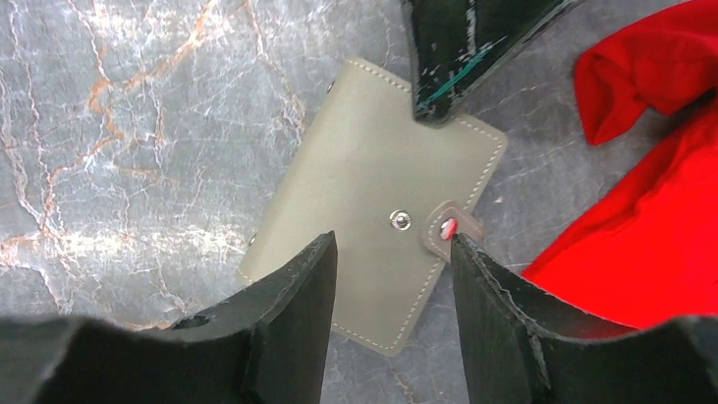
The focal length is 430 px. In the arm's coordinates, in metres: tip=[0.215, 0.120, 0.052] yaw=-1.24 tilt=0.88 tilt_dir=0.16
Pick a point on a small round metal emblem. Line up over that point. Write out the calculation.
Small round metal emblem: at (400, 218)
Spot straight below the gripper: (379, 230)
Offset right in the image: about 0.008 m
Offset up in the image: about 0.005 m
Image right, in the arm's axes = (cos(yaw), sin(yaw)) = (cos(-1.24), sin(-1.24)) = (0.325, -0.946)
Image up, in the arm's axes = (-sin(yaw), cos(yaw)) = (0.946, 0.325)
Move = offset right * image right + offset up * image up = 0.008 * (0.325, -0.946) + 0.005 * (0.946, 0.325) = (0.007, -0.006) m
Target = tip + move = (0.215, 0.120) + (0.007, -0.006) = (0.222, 0.114) m
Length of the move = sqrt(0.007^2 + (-0.006)^2) = 0.009 m
Lined up before the move (within 0.02 m)? 0.009 < 0.02, so yes
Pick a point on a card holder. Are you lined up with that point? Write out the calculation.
Card holder: at (385, 180)
Spot straight below the gripper: (379, 230)
Offset right in the image: about 0.002 m
Offset up in the image: about 0.021 m
Image right, in the arm's axes = (cos(yaw), sin(yaw)) = (cos(-1.24), sin(-1.24)) = (0.325, -0.946)
Image up, in the arm's axes = (-sin(yaw), cos(yaw)) = (0.946, 0.325)
Move = offset right * image right + offset up * image up = 0.002 * (0.325, -0.946) + 0.021 * (0.946, 0.325) = (0.021, 0.005) m
Target = tip + move = (0.215, 0.120) + (0.021, 0.005) = (0.236, 0.125) m
Length of the move = sqrt(0.021^2 + 0.005^2) = 0.022 m
Lined up (within 0.02 m)? 0.022 >= 0.02, so no
